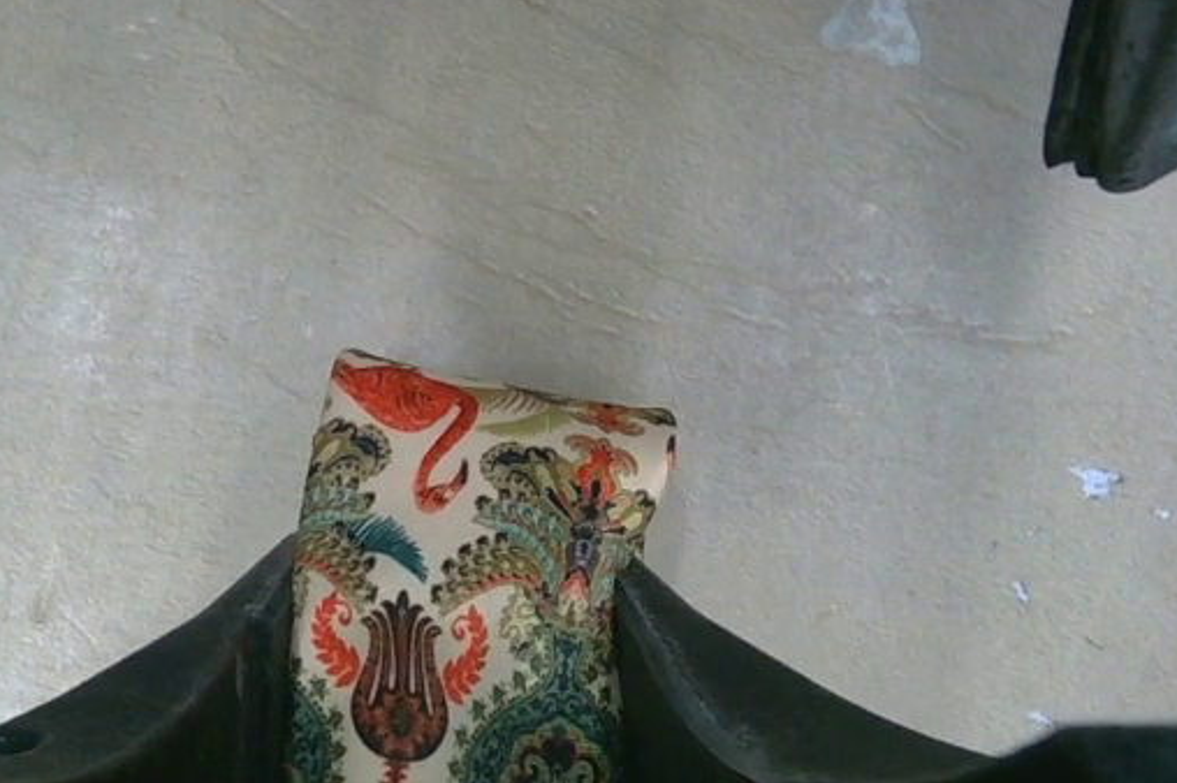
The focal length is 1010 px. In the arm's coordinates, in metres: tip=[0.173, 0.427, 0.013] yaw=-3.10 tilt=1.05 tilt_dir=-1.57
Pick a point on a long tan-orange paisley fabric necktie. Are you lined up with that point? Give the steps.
Long tan-orange paisley fabric necktie: pixel (485, 485)
Spot straight below the gripper: (448, 552)
Gap right in the picture ≈ 0.002 m
Gap up in the picture ≈ 0.007 m
Picture right, in the arm's axes = (cos(yaw), sin(yaw)) = (cos(-3.10), sin(-3.10)) = (-0.999, -0.042)
Picture up, in the arm's axes = (-sin(yaw), cos(yaw)) = (0.042, -0.999)
Move = gap right × picture right + gap up × picture up = 0.002 × (-0.999, -0.042) + 0.007 × (0.042, -0.999) = (-0.002, -0.007) m
Target = tip + move = (0.173, 0.427) + (-0.002, -0.007) = (0.171, 0.420) m
Distance to move = √((-0.002)² + (-0.007)²) = 0.007 m
Lined up (within 0.02 m)? 0.007 < 0.02, so yes
